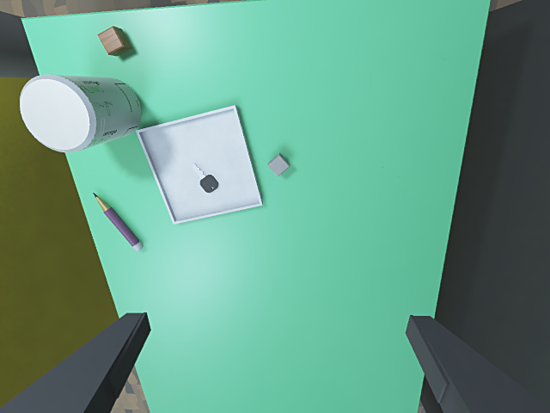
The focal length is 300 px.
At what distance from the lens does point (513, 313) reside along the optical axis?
0.533m

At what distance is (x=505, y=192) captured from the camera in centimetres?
53.8

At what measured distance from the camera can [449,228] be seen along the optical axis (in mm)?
445

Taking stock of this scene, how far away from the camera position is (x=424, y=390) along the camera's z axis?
918mm

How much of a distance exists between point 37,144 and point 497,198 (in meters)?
1.047

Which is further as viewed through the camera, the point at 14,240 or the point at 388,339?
the point at 14,240

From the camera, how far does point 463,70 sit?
0.365 metres

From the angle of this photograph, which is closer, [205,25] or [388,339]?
[205,25]

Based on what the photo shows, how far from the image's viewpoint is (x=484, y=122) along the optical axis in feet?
1.926

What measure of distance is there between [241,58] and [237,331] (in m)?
0.438

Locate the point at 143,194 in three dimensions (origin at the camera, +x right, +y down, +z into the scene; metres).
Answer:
(-0.192, -0.018, 0.436)

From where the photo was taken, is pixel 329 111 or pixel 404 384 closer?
pixel 329 111

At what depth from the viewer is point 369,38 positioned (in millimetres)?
354

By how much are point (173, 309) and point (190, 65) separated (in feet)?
1.274

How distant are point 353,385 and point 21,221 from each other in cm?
81.8

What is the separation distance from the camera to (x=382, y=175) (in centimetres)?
41.7

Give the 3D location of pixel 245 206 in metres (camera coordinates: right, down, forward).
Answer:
(-0.043, -0.001, 0.431)
